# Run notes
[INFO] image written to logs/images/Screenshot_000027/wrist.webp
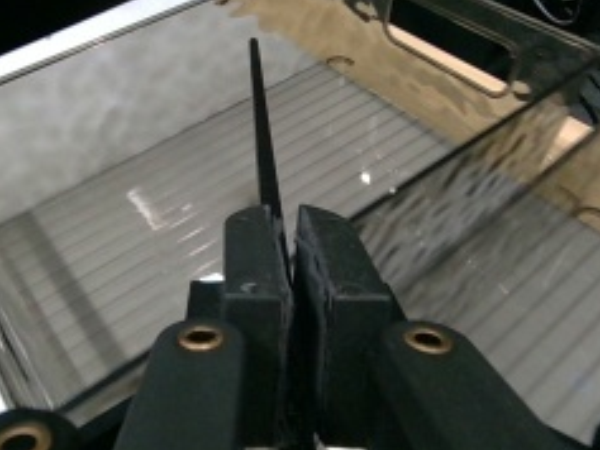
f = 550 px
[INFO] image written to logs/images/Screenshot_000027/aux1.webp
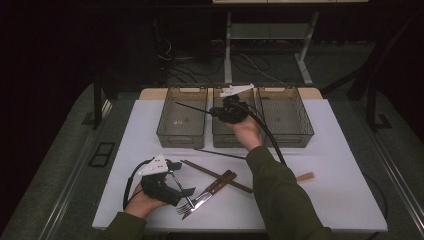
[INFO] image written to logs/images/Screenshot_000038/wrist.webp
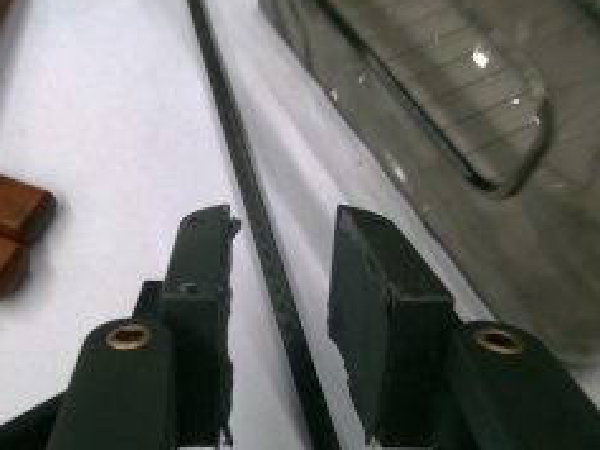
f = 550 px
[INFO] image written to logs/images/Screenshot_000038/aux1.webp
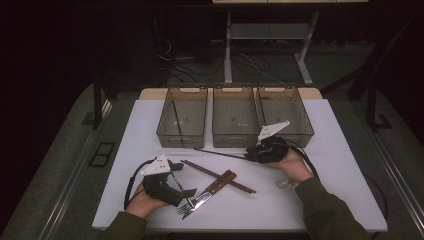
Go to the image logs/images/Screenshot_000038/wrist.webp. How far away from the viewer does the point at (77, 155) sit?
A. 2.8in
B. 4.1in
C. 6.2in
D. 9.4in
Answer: C.
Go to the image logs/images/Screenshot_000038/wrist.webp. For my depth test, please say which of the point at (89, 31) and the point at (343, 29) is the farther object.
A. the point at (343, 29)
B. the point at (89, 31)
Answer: B.
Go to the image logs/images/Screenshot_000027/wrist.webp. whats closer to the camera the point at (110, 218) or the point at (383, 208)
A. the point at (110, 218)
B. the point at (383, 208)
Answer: B.
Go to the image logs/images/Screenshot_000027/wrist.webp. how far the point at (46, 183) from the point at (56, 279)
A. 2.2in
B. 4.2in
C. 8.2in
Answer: A.
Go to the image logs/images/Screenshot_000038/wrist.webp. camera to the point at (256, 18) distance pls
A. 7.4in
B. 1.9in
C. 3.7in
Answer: A.
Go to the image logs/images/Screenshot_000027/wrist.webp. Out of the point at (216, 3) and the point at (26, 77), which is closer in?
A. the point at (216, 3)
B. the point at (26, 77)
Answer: B.
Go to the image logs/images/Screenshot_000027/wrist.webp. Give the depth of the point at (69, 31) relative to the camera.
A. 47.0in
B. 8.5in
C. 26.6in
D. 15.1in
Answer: D.
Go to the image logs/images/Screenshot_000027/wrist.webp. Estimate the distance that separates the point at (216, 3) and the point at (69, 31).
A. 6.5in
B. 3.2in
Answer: A.
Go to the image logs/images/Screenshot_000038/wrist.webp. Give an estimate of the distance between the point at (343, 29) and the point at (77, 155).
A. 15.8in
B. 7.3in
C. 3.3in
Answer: C.
